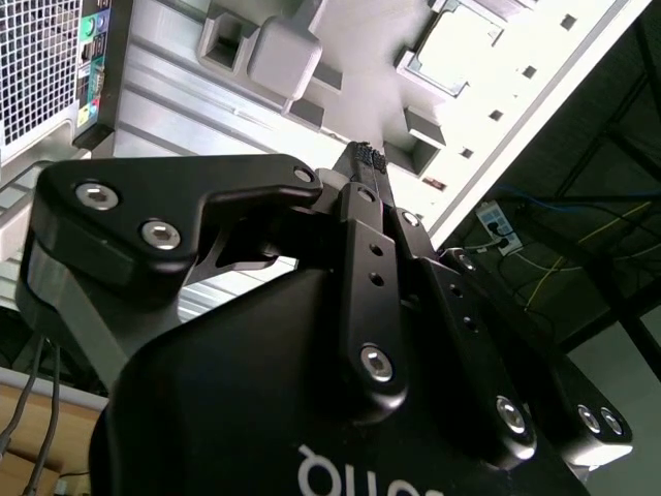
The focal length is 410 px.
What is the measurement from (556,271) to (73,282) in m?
1.653

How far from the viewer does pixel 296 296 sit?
3.41 inches

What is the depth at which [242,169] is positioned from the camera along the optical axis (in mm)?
107

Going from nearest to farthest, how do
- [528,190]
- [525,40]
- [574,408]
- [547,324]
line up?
[574,408]
[525,40]
[528,190]
[547,324]

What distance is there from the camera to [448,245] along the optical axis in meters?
1.472

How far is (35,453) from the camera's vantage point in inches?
43.56

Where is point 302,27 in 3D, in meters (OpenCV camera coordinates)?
(-0.012, -0.103, 0.192)

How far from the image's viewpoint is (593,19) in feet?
0.976

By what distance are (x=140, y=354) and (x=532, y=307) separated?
1.774 metres

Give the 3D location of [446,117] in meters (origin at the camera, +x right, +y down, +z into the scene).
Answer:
(0.101, -0.110, 0.347)

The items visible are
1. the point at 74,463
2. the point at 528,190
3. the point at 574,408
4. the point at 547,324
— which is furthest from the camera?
the point at 547,324

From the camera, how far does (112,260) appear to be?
71 mm

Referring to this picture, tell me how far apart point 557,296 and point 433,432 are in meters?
1.731

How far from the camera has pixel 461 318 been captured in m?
0.094

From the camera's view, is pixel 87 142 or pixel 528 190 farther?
pixel 528 190

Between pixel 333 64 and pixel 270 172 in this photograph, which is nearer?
pixel 270 172

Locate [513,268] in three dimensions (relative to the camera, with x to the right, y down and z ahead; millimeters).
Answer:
(682, 79, 1501)

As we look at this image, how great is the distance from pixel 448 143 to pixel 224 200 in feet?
1.013

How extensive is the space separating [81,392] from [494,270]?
53.35 inches

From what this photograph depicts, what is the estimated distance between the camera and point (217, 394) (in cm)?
6.0

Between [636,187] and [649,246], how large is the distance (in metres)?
0.277

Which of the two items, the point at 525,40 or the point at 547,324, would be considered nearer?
the point at 525,40

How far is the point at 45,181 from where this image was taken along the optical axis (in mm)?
73
